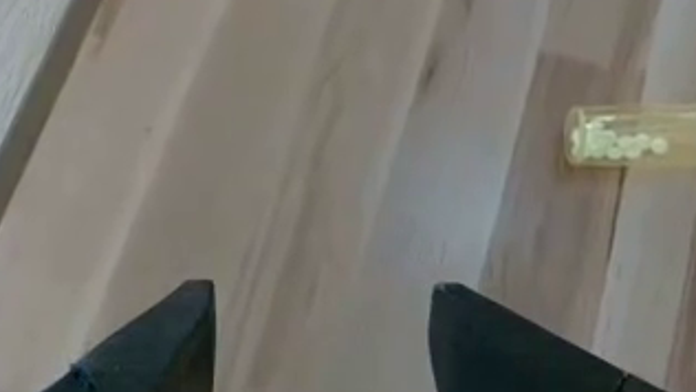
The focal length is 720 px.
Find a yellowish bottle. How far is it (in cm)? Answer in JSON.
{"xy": [661, 135], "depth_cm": 28.0}
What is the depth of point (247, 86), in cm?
30.6
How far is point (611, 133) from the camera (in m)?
0.282
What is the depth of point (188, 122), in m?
0.303
